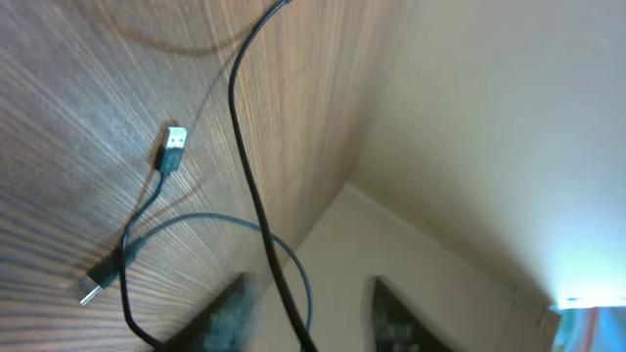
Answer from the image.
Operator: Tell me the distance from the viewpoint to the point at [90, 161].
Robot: 0.154 m
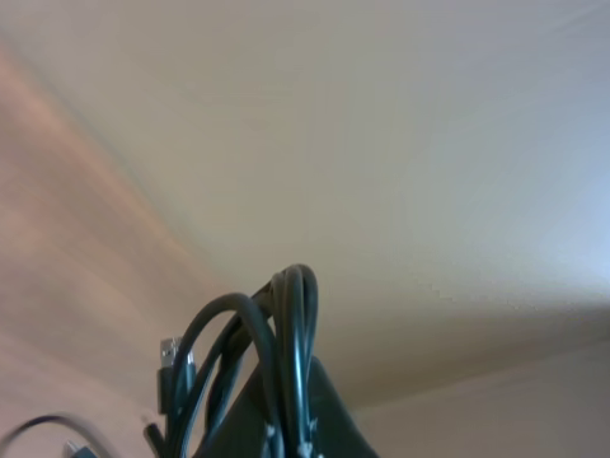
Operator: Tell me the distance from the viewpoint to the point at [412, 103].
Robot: 0.476 m
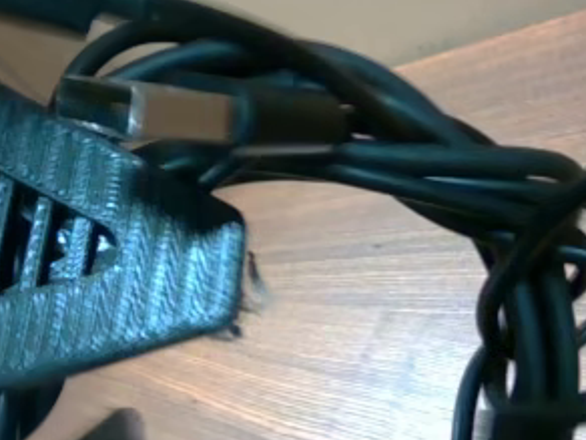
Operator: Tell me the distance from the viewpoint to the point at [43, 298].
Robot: 0.076 m
